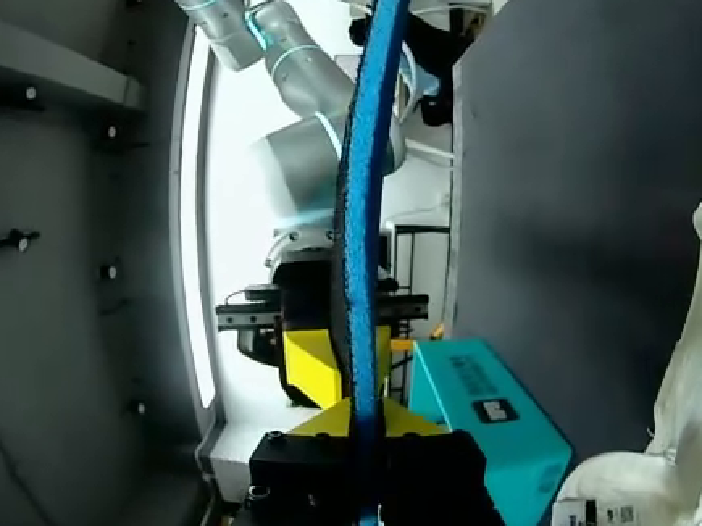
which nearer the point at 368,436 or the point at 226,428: point at 368,436
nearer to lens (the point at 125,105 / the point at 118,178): point at 125,105
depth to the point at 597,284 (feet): 1
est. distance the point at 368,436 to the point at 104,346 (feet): 11
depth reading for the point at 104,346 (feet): 8
